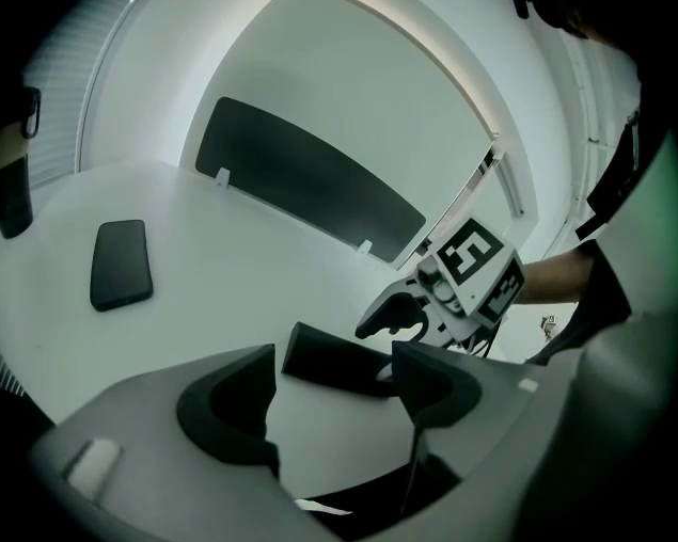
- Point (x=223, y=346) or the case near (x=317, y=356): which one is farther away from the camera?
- The case near (x=317, y=356)
